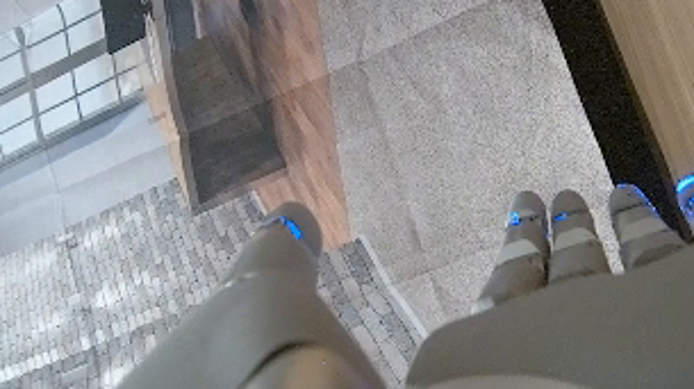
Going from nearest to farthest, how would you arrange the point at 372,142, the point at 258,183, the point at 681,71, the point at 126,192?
the point at 681,71 → the point at 372,142 → the point at 258,183 → the point at 126,192

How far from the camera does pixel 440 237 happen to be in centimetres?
50.5

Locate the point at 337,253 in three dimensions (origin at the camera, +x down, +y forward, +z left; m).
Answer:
(0.056, 0.548, 0.005)

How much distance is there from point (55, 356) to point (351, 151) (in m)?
0.421

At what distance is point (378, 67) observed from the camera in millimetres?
537

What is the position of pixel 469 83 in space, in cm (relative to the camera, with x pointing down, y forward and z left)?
(-10.6, 49.8, -12.8)

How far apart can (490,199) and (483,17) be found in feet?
0.569

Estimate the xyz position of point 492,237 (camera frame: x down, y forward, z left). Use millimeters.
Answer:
(39, 484, -146)

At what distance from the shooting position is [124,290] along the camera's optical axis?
648mm

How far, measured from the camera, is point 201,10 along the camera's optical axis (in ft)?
2.045

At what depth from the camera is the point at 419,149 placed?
1.695 feet

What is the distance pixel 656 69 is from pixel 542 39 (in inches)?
4.86

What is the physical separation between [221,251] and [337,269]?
0.139 metres

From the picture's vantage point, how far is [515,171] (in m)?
0.477

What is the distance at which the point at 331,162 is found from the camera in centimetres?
55.4

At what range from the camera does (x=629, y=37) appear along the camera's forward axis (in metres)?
0.418

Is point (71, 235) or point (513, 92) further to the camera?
point (71, 235)

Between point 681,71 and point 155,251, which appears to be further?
point 155,251

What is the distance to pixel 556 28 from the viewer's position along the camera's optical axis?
0.503 meters

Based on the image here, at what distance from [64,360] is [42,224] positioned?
0.152 meters

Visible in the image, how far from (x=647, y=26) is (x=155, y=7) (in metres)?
0.553

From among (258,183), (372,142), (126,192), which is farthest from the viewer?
(126,192)
